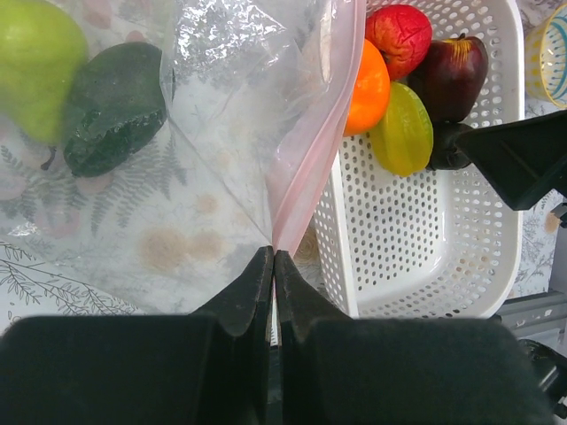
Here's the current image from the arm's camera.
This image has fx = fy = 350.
> How far from the surface at <425, 197> is the surface at <317, 358>, in millimeters?
Close to 438 mm.
> Tell me the distance from the camera to the surface at <204, 86>. I need it in millimeters.
About 305 mm from the camera.
> Is the surface at <253, 187> in excess of 780 mm from the lens?
nope
> Is the surface at <425, 197> further back in the scene than the surface at <423, 84>?
yep
